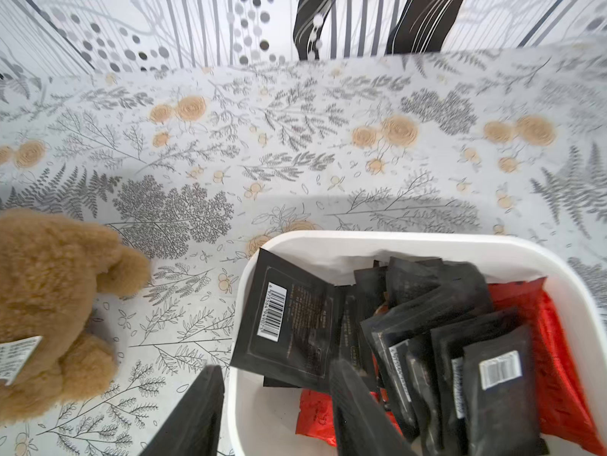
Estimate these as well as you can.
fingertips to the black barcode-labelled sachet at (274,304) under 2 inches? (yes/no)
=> no
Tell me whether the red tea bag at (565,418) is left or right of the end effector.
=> right
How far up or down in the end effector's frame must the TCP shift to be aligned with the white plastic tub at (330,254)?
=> down by 1.2 inches
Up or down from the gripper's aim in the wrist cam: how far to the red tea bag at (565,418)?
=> down by 3.8 inches
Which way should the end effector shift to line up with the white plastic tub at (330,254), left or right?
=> right
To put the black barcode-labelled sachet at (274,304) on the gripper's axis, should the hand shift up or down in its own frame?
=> down
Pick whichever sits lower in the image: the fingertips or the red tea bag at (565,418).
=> the red tea bag at (565,418)
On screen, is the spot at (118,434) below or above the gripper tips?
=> below
